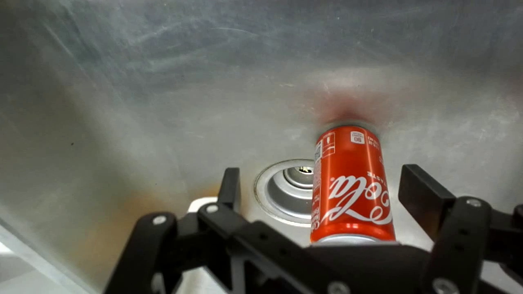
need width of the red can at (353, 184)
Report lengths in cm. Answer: 5.4 cm
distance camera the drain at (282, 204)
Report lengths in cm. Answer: 37.0 cm
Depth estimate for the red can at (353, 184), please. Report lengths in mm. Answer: 209 mm
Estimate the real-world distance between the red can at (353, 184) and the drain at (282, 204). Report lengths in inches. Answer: 6.8 in
